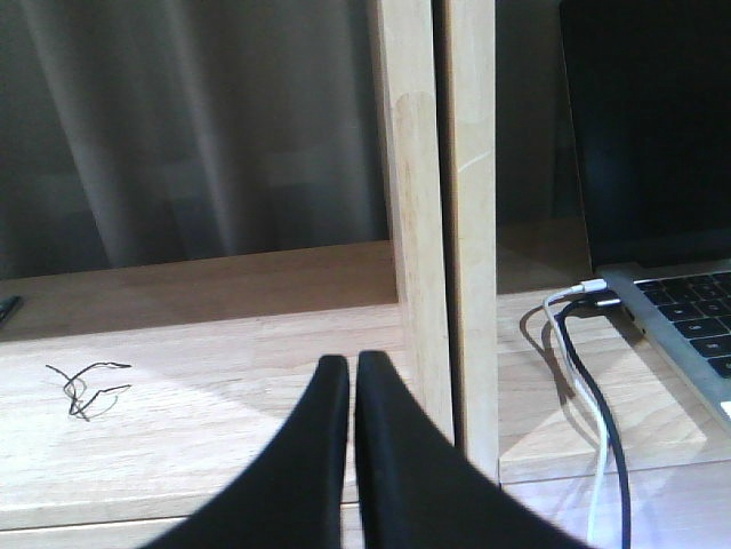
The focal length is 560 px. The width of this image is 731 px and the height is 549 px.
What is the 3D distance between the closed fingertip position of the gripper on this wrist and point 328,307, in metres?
0.356

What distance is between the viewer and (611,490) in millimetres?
312

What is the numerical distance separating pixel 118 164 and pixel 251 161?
14.2 cm

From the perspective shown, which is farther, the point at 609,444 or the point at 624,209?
the point at 624,209

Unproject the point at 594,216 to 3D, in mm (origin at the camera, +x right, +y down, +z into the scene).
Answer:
(198, -27, 461)

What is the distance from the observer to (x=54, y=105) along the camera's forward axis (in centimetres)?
59.6

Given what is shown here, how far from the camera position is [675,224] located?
458 millimetres

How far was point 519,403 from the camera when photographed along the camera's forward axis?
13.78 inches

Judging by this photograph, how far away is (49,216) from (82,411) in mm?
339

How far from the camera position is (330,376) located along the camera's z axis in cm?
10.3

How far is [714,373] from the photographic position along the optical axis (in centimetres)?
33.4

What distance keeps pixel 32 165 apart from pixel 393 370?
63.7 cm

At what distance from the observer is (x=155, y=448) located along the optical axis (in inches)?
13.64

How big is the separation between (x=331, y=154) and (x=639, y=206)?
0.310 meters

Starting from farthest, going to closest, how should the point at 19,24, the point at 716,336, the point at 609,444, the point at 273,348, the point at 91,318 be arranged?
the point at 19,24 → the point at 91,318 → the point at 273,348 → the point at 716,336 → the point at 609,444

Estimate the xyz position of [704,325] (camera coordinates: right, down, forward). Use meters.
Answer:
(0.231, 0.049, 0.373)

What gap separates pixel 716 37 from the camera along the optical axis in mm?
452

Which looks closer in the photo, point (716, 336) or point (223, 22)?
point (716, 336)

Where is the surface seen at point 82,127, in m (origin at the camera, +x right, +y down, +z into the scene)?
(-0.279, -0.128, 0.595)

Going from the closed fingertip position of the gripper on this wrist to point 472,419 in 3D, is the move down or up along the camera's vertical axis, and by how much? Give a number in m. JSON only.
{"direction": "down", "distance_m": 0.058}

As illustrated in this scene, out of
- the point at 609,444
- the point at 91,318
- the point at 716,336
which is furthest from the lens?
the point at 91,318

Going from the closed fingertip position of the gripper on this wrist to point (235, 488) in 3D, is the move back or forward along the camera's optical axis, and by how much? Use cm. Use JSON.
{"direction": "back", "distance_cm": 4.9}

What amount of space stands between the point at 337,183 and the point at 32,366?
34.4 cm

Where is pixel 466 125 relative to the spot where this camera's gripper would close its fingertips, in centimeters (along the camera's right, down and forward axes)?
(4.7, -8.1, 11.1)

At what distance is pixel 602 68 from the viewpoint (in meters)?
0.458

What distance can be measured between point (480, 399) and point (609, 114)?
0.288m

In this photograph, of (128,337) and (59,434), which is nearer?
(59,434)
